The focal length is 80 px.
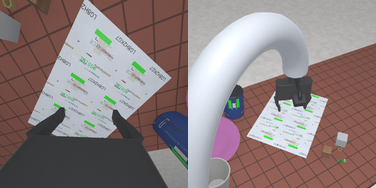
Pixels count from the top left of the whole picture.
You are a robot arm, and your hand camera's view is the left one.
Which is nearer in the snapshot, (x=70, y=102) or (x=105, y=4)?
(x=105, y=4)

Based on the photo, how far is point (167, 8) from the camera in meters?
0.12

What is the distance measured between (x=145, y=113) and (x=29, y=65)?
0.28 metres

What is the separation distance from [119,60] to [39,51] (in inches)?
5.96

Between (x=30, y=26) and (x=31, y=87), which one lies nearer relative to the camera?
(x=30, y=26)

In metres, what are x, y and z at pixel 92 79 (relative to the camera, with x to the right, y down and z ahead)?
(-0.004, -0.032, 0.163)

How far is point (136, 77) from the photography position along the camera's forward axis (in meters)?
0.16

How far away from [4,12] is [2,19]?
3.9 cm

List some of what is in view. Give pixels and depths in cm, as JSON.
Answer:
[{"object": "nut", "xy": [11, 5], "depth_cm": 11.7}]

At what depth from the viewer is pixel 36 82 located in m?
0.17

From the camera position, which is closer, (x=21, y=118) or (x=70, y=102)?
(x=70, y=102)

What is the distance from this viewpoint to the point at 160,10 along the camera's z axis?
0.12m

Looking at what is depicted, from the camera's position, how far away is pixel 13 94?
0.593 feet

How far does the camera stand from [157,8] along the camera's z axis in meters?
0.12

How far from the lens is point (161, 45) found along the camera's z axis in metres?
0.14

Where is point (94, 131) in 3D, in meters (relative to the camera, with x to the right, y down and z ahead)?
(0.001, 0.108, 0.219)

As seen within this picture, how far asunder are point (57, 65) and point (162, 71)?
0.21 metres

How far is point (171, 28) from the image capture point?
0.13 meters
